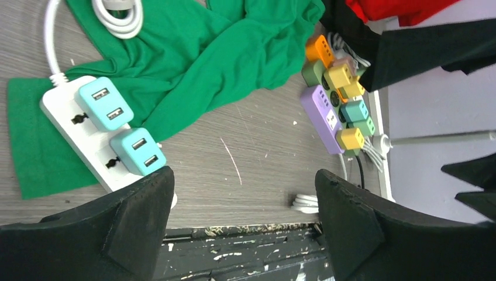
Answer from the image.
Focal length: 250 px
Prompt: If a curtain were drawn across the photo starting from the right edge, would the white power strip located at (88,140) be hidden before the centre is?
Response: no

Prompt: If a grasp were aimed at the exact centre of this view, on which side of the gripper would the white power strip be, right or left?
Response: left

